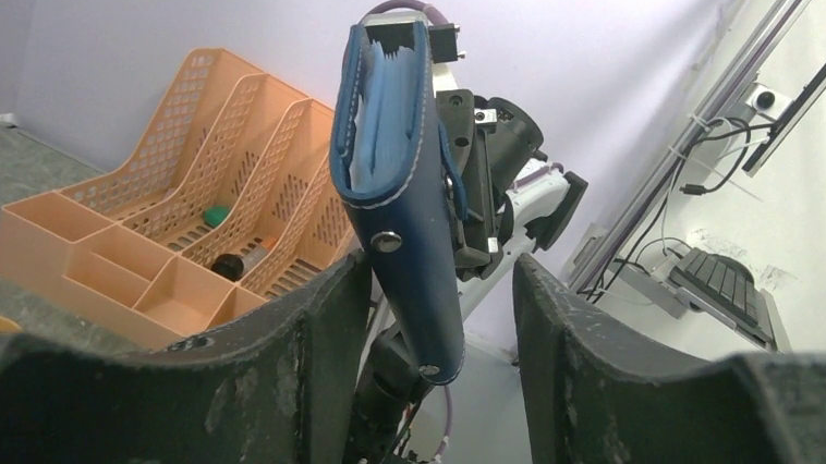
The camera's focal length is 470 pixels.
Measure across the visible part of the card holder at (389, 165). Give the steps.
True size ≈ 11.9 cm
Opposite edges: (363, 26), (437, 383)
Size in the image = sqrt((437 - 363)^2 + (383 - 26)^2) = 365 px
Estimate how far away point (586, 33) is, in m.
0.748
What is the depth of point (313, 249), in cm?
82.9
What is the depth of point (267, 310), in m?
0.094
